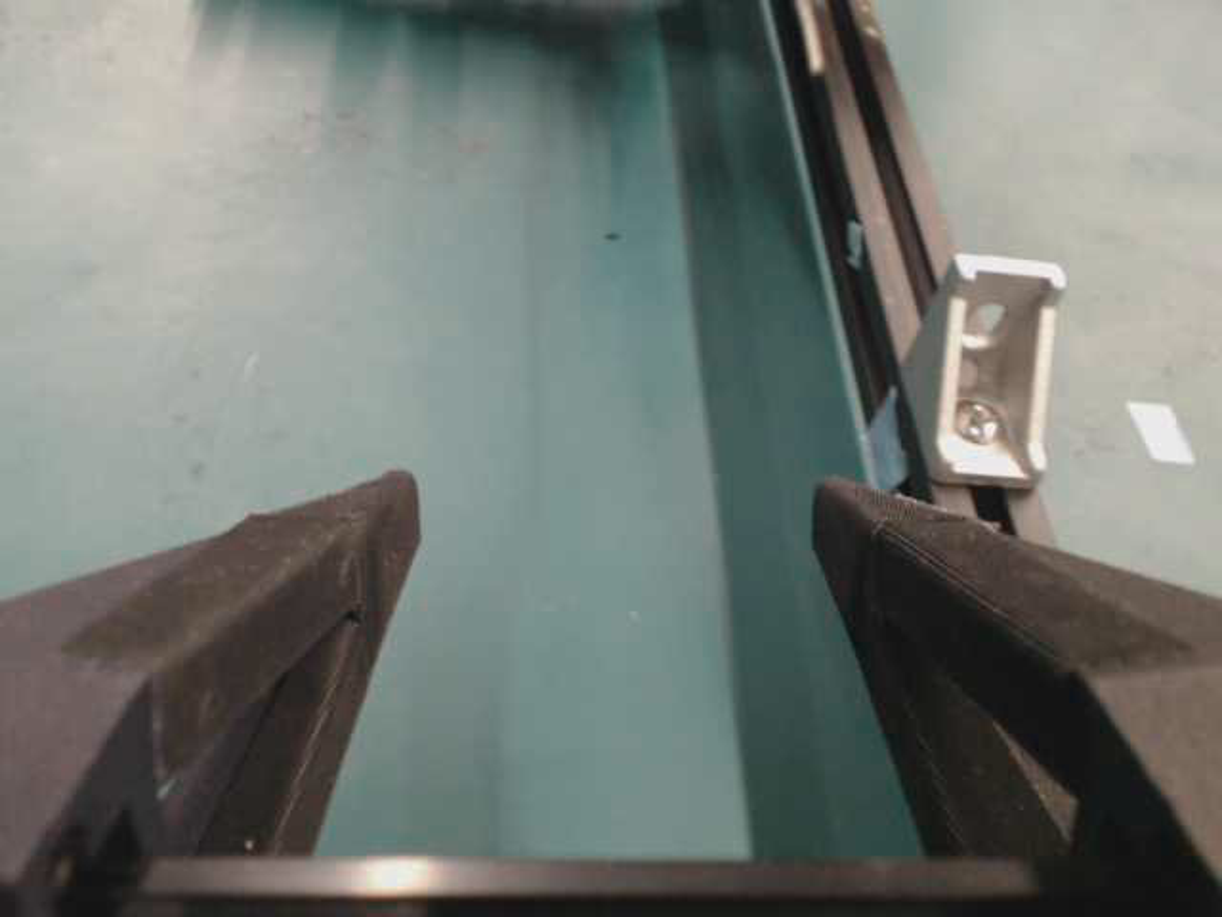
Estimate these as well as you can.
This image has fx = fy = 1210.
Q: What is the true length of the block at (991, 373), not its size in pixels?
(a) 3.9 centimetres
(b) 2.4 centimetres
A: (a) 3.9 centimetres
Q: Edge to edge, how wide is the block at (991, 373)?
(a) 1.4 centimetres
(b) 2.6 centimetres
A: (b) 2.6 centimetres
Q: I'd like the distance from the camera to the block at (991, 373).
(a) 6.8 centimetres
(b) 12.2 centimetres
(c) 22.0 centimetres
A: (c) 22.0 centimetres
